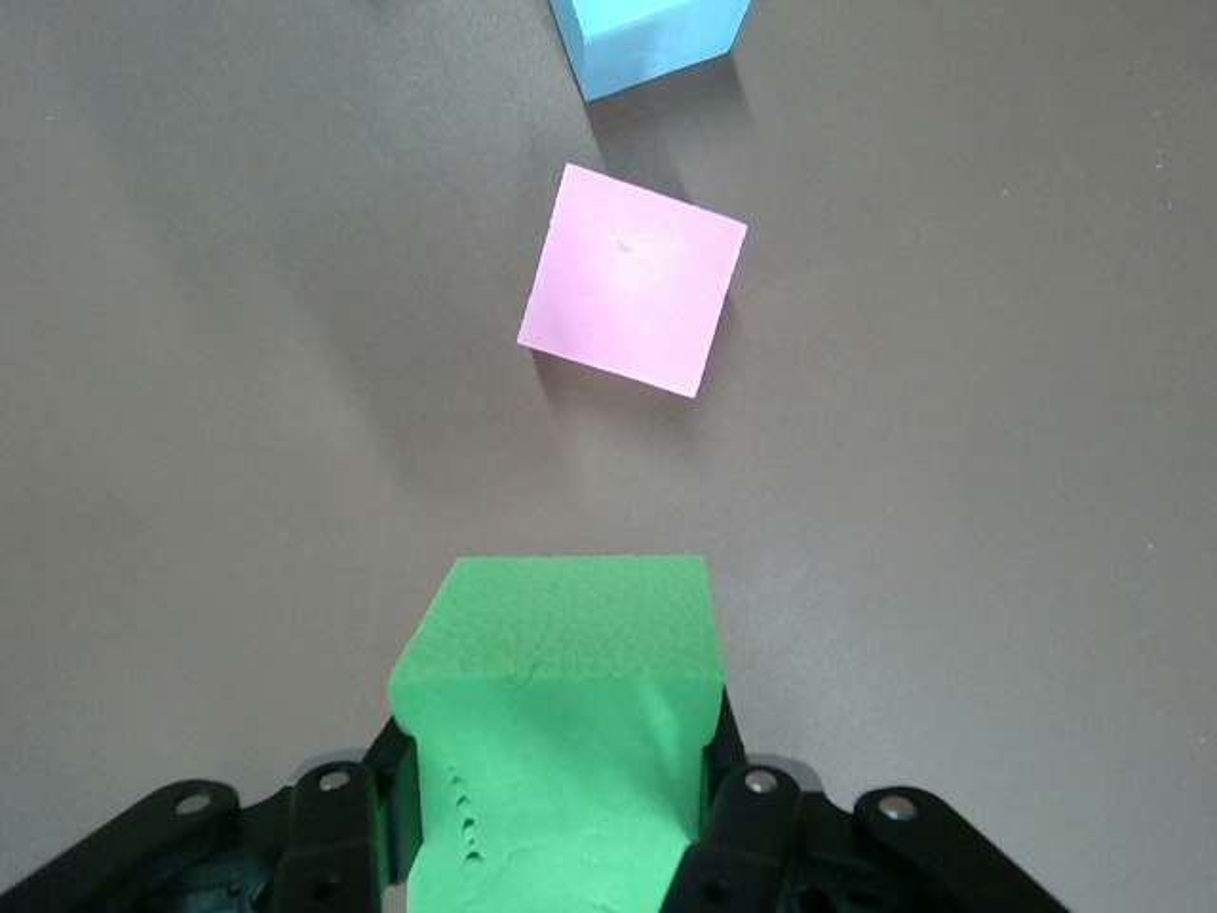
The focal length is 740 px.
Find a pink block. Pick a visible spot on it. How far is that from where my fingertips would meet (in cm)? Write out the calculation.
Where the fingertips would meet: pixel (568, 743), depth ≈ 16.4 cm
Pink block: pixel (636, 267), depth ≈ 24.1 cm
Ahead = object depth - fingertip depth = 24.1 - 16.4 = 7.7 cm
Right of the fingertips ≈ 1.7 cm
Down from the fingertips ≈ -12.7 cm
Straight-line distance = √(ahead² + right² + down²) = √(7.7² + 1.7² + (-12.7)²) = 14.9 cm
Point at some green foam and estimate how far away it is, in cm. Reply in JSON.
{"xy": [556, 685], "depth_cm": 12.2}
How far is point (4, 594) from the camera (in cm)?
30.9
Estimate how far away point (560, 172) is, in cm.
29.2
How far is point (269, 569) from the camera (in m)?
0.31
